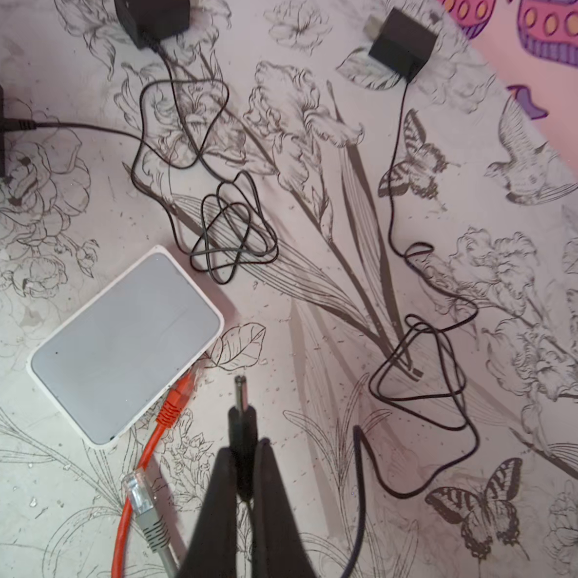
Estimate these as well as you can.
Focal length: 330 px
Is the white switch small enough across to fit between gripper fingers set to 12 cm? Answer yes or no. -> Yes.
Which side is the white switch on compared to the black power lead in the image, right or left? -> Right.
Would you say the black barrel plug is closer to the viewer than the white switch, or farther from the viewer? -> Closer.
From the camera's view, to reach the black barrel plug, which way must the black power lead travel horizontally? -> Right.
